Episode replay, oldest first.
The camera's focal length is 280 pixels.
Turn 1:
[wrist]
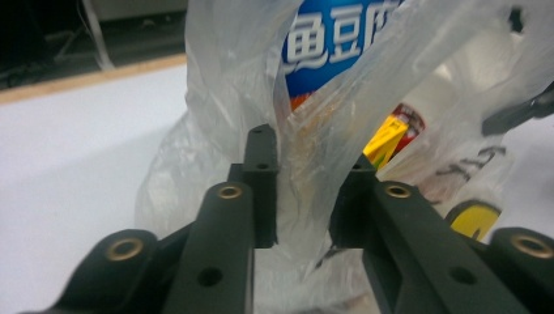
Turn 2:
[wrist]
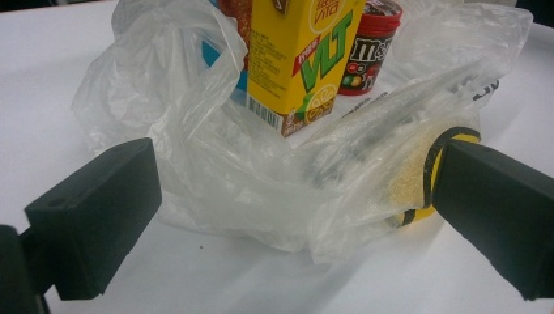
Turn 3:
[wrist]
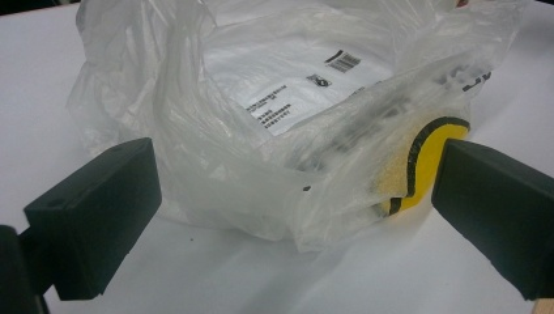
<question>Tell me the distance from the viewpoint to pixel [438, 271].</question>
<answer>15.5 centimeters.</answer>
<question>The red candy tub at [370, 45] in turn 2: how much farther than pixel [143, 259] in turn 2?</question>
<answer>8.8 centimeters.</answer>
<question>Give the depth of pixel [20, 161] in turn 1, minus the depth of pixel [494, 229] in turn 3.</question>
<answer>18.9 centimeters.</answer>
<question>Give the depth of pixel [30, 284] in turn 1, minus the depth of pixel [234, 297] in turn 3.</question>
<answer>5.3 centimeters.</answer>
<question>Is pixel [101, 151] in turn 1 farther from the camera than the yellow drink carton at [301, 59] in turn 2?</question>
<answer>Yes.</answer>
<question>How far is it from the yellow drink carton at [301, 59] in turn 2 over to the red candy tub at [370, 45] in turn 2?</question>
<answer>9.1 centimeters.</answer>
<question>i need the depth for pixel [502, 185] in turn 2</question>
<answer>6.5 centimeters.</answer>
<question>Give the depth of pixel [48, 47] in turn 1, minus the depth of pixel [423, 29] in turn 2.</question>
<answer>119.0 centimeters.</answer>
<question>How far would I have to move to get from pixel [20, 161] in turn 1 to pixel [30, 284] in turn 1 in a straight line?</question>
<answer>12.7 centimeters.</answer>
